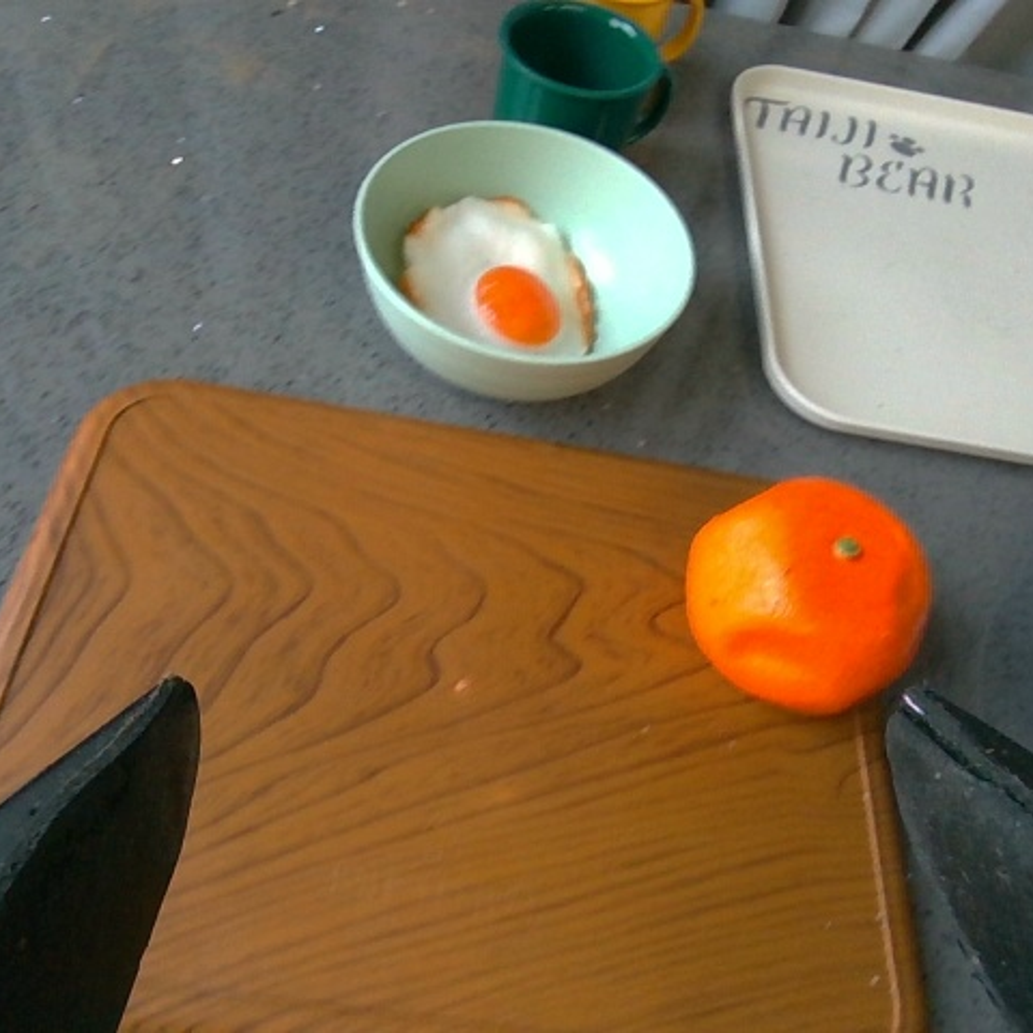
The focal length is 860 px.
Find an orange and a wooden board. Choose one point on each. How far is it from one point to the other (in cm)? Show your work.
Orange: pixel (808, 579), depth ≈ 24.7 cm
Wooden board: pixel (491, 808), depth ≈ 25.9 cm
Offset in the image plane ≈ 11.4 cm
Depth offset = 25.9 − 24.7 = 1.2 cm
Total distance = √(offset in the image plane² + depth offset²) = √(11.4² + 1.2²) = 11.5 cm
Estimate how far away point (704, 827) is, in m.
0.265
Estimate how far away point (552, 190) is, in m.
0.374
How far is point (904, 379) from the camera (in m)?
0.396
